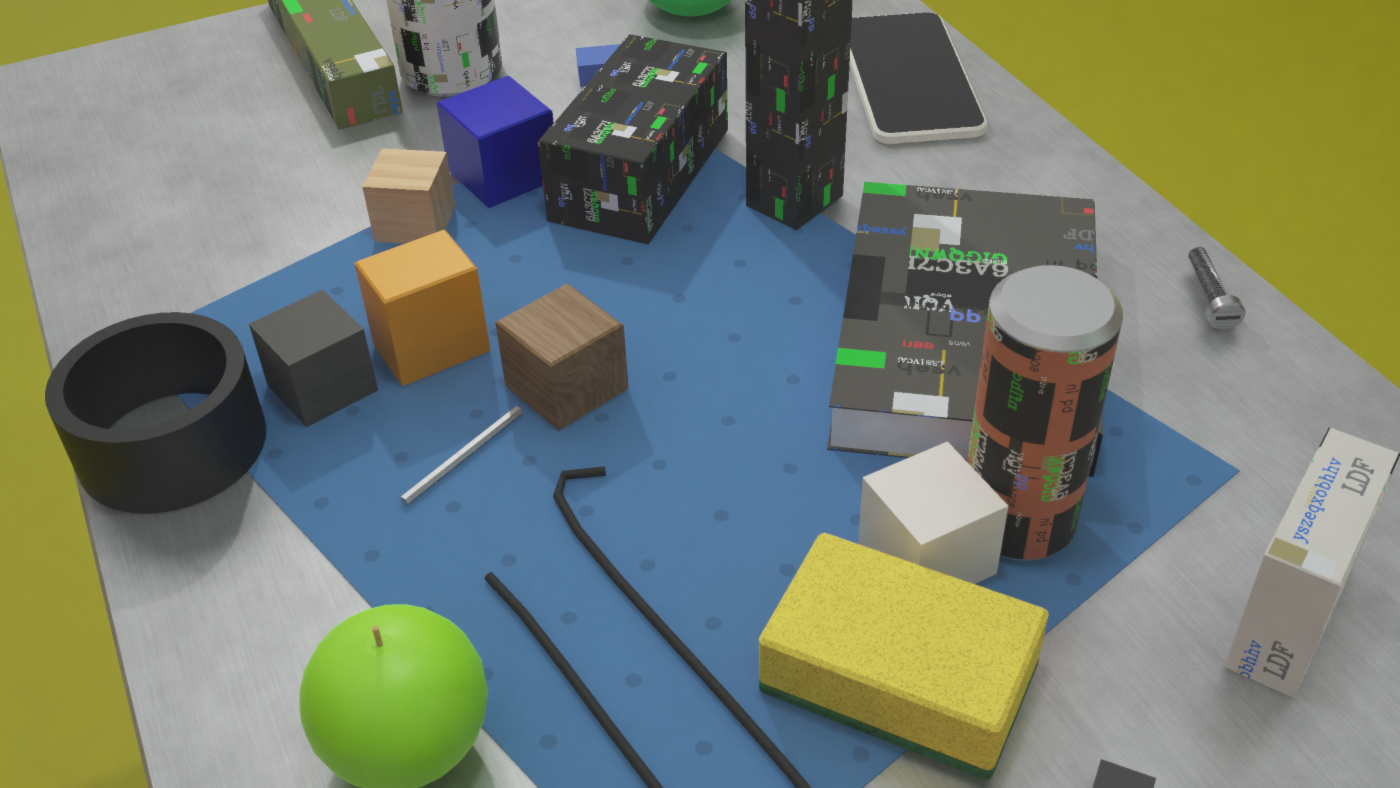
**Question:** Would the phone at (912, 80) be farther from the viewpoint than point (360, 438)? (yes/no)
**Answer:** yes

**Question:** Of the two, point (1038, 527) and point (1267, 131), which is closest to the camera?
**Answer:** point (1038, 527)

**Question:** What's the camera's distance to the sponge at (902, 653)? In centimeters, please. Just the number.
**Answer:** 59

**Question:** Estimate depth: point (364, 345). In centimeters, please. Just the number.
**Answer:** 75

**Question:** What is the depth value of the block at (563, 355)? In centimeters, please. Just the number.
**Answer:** 72

